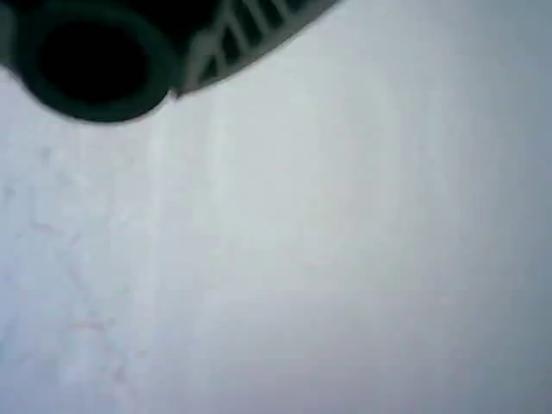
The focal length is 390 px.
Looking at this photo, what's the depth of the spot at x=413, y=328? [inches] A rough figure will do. 10 in
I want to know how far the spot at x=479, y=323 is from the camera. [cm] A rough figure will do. 26 cm
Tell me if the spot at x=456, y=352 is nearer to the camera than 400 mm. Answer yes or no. yes
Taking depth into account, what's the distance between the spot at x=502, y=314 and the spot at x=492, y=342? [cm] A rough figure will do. 2 cm
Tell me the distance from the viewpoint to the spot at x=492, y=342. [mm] 267 mm
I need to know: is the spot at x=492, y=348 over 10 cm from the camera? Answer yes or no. yes
